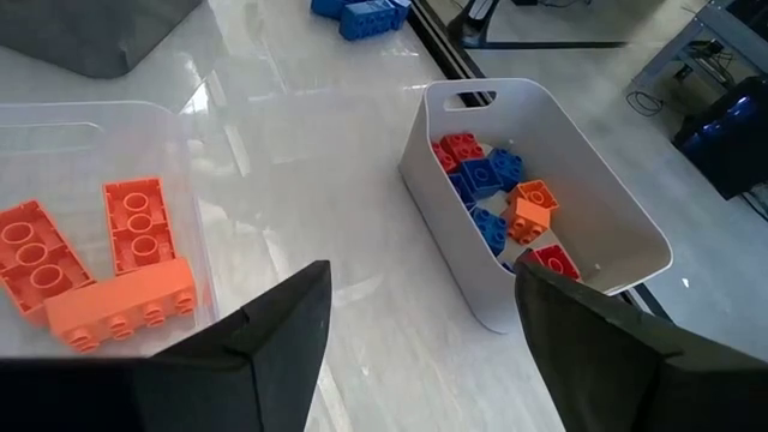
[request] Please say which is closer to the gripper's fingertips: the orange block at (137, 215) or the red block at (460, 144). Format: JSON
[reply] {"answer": "orange block"}
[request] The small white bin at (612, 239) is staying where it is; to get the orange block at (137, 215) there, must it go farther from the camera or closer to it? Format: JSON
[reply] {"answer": "farther"}
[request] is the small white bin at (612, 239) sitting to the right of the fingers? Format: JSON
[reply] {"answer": true}
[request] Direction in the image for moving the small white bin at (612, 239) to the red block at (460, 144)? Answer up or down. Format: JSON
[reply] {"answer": "up"}
